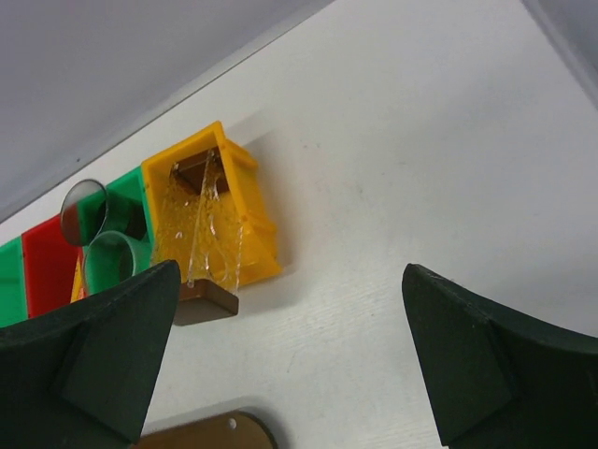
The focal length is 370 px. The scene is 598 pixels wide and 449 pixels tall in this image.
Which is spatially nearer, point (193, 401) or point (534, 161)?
point (534, 161)

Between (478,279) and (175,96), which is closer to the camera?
(478,279)

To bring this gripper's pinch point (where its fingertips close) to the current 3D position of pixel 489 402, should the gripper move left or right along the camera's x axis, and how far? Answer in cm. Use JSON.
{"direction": "right", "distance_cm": 4.7}

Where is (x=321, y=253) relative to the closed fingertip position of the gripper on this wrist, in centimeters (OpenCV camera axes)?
(3.2, 1.6, 27.8)

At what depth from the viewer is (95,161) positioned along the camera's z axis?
2.028ft

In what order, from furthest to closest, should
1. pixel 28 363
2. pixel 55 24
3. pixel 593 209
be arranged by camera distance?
pixel 55 24, pixel 593 209, pixel 28 363

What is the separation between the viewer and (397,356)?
14.77 inches

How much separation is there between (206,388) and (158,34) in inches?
18.23

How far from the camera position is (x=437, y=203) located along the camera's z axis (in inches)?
15.16

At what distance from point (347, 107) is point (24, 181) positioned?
60.7 centimetres

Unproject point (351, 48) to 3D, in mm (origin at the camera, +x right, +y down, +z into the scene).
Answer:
(68, -218, 457)

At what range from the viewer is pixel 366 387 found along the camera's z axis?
382mm

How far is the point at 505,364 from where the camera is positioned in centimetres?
7.6

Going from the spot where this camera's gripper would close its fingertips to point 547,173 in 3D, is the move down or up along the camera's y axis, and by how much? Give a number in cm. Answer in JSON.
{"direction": "up", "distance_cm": 6.6}

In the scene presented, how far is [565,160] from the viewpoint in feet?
1.13

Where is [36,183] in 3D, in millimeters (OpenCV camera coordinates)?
(-483, -73, 675)

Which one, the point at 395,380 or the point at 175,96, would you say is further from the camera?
the point at 175,96

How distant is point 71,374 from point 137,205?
0.43 m

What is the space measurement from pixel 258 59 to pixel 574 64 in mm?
369

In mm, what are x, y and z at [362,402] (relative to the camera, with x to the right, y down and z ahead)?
(68, 187, 381)

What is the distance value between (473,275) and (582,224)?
104 millimetres

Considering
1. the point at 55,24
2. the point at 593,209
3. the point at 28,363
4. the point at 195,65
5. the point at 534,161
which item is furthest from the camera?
the point at 195,65

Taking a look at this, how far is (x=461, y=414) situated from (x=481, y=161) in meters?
0.33

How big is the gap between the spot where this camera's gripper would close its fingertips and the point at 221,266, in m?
0.24

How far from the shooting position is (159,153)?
0.44 meters

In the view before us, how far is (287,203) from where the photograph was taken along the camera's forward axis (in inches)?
17.94

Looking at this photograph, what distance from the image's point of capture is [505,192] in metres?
0.36
